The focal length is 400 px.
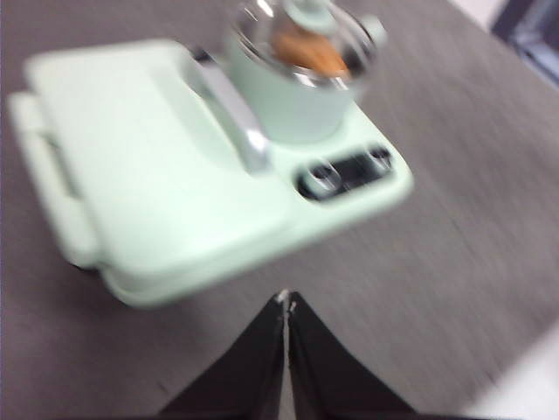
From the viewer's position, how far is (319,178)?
0.405 metres

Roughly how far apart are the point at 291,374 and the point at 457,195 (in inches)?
19.68

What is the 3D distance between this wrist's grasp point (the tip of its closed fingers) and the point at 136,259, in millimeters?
202

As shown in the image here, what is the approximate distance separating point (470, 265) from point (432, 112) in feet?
0.946

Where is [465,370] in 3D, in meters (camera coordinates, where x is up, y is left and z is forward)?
(-0.162, -0.181, 0.403)

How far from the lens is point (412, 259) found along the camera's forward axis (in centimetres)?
46.9

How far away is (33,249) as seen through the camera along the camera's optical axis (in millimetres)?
364

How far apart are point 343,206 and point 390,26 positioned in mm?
554

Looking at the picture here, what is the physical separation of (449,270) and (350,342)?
0.166 m

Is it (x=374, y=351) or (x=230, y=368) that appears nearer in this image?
(x=230, y=368)

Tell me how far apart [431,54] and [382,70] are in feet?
0.490

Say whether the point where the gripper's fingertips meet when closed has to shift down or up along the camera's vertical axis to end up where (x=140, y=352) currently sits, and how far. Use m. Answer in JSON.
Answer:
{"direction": "down", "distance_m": 0.090}

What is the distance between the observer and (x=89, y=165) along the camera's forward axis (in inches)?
12.85

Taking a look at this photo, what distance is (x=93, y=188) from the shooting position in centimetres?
31.5

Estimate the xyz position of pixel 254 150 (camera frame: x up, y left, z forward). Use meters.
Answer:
(0.052, 0.027, 0.343)

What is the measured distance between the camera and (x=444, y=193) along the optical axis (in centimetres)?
55.1

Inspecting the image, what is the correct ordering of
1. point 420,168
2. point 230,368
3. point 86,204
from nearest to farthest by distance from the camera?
point 230,368
point 86,204
point 420,168

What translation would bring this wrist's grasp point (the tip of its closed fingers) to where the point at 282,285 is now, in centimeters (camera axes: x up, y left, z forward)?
(-4.7, 0.5, 28.3)

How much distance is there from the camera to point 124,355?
333mm

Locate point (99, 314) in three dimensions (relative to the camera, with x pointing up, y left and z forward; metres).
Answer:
(-0.090, 0.162, 0.346)

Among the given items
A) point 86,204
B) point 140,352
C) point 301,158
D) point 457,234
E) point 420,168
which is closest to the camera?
point 86,204

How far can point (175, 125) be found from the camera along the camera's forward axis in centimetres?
37.5

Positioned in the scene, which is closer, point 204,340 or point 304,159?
point 204,340

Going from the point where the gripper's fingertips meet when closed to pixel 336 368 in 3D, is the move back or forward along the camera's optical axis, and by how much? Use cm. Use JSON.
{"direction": "back", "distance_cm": 4.4}

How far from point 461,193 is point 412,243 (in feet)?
0.446

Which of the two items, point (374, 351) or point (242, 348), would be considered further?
point (374, 351)

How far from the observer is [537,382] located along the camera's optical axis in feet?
1.358
